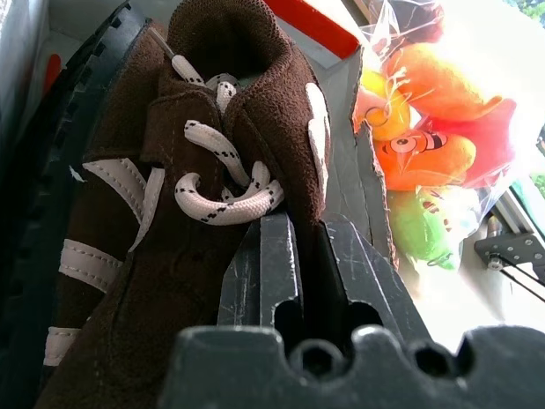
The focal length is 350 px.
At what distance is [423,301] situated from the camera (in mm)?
312

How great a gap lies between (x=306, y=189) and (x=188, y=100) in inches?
1.66

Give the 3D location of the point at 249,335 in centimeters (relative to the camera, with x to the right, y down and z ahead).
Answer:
(-0.3, 1.8, 4.8)

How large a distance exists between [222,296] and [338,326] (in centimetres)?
2.2

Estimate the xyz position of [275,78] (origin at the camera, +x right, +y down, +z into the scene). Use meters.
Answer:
(0.001, -0.034, 0.094)

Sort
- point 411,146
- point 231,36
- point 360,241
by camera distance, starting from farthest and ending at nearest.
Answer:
point 411,146 → point 231,36 → point 360,241

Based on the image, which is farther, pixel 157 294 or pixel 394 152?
pixel 394 152

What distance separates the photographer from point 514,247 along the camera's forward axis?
41.2cm

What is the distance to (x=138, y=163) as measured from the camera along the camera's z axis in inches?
4.32

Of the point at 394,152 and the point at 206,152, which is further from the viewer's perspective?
the point at 394,152

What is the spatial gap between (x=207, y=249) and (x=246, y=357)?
46mm

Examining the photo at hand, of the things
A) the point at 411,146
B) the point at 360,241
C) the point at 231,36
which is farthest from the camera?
the point at 411,146

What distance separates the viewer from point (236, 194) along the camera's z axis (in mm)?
92

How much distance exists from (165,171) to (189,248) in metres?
0.02

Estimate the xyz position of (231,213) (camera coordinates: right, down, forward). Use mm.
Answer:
(-10, 2, 83)

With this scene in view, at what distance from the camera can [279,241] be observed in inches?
2.82

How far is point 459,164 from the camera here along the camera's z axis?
27.3 cm

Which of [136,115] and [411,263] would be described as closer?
[136,115]

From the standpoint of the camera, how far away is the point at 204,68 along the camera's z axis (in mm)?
115

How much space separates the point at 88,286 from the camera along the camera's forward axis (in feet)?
0.31

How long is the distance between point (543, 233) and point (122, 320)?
471 mm

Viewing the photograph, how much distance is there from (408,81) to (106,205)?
25.7 centimetres

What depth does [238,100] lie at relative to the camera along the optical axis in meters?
0.09
